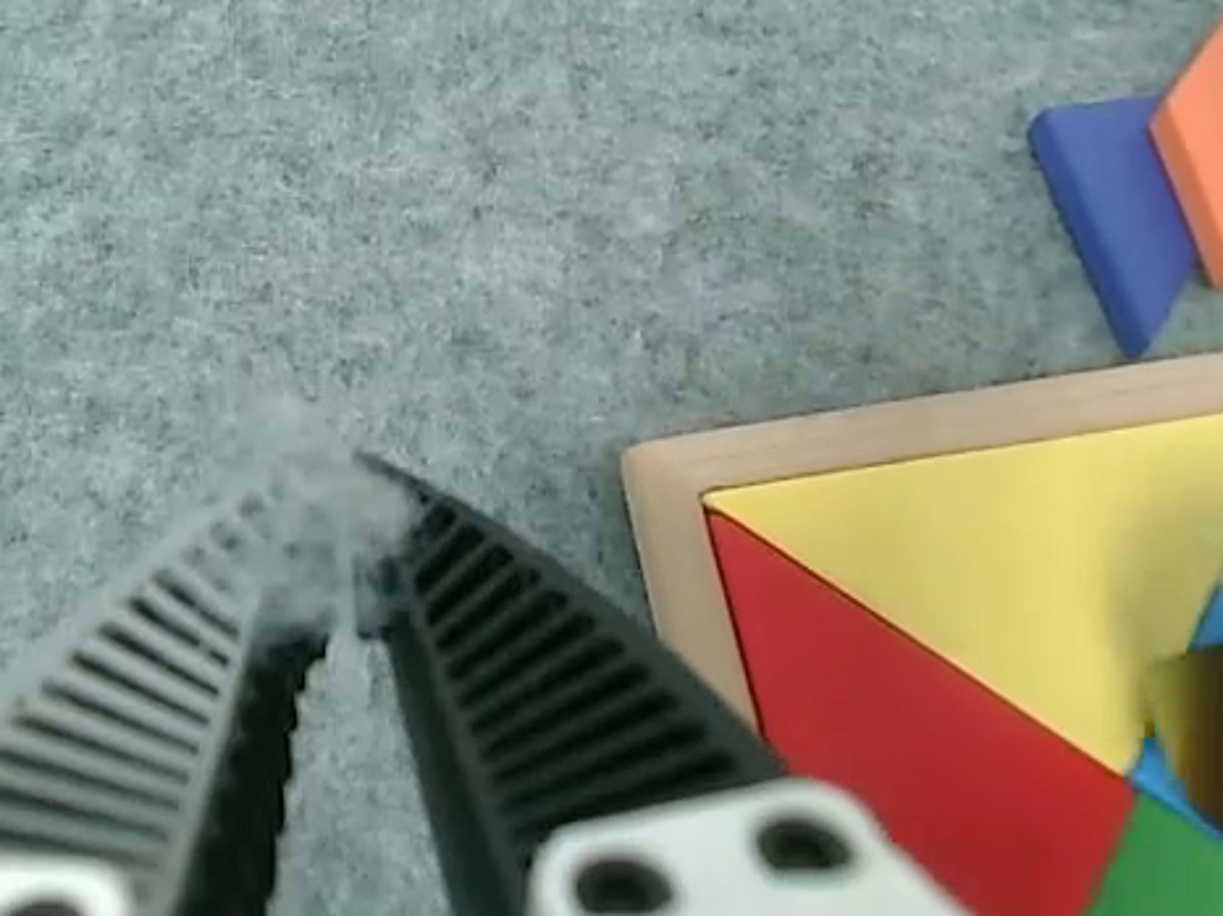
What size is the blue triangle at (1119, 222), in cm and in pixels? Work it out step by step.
Real size ≈ 4.3 cm
Edges: (1090, 104), (1149, 343)
Size in the image = sqrt((1149 - 1090)^2 + (343 - 104)^2) = 246 px
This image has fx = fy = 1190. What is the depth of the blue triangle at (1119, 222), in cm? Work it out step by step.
Depth = focal length * real size / size in the image = 1190 * 4.3 / 246 = 20.8 cm
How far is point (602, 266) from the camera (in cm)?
19.8
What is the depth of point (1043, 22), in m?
0.230
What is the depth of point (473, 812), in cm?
8.5
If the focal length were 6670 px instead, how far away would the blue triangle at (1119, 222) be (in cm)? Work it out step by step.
Depth = focal length * real size / size in the image = 6670 * 4.3 / 246 = 116.6 cm
